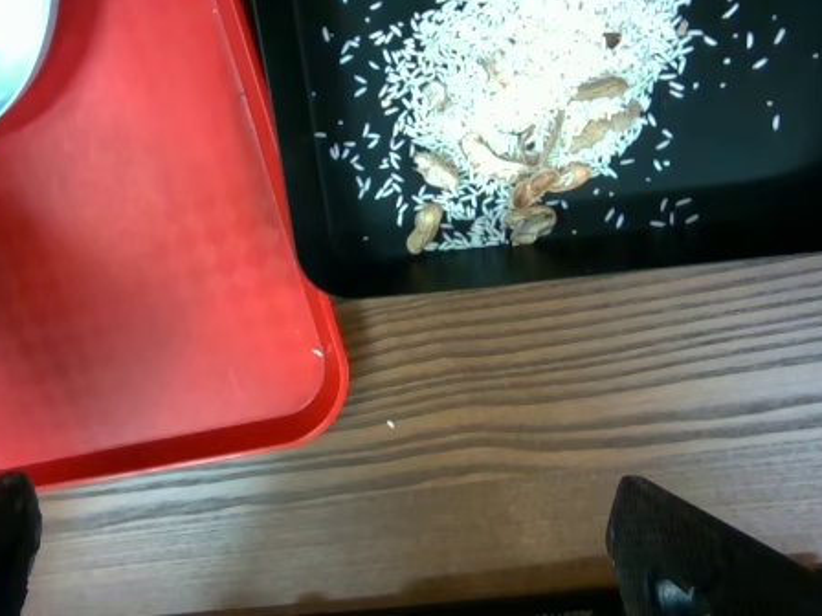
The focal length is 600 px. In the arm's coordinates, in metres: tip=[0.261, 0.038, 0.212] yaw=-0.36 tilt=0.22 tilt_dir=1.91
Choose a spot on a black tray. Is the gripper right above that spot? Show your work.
Black tray: at (802, 187)
Where the gripper would land: (385, 243)
Error right in the picture: about 0.186 m
Error up in the picture: about 0.034 m
Picture right, in the arm's axes = (cos(yaw), sin(yaw)) = (cos(-0.36), sin(-0.36)) = (0.936, -0.352)
Picture up, in the arm's axes = (-sin(yaw), cos(yaw)) = (0.352, 0.936)
Move = error right * picture right + error up * picture up = 0.186 * (0.936, -0.352) + 0.034 * (0.352, 0.936) = (0.186, -0.034) m
Goal = tip + move = (0.261, 0.038) + (0.186, -0.034) = (0.447, 0.004) m
Distance to move = sqrt(0.186^2 + (-0.034)^2) = 0.189 m
Lined up (within 0.02 m)? 0.189 >= 0.02, so no
